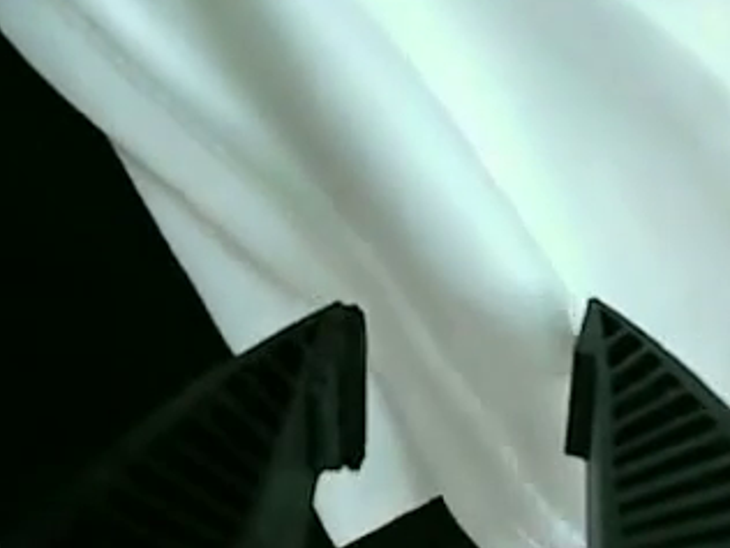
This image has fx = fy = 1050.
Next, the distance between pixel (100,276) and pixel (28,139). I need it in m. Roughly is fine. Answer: about 0.02 m
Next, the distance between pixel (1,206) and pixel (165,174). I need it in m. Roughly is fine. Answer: about 0.03 m
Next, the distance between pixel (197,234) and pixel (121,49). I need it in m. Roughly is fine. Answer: about 0.03 m
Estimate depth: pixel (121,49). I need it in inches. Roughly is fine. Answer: about 5 in
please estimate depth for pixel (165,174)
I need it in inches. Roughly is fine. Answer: about 5 in
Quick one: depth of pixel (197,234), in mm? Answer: about 142 mm
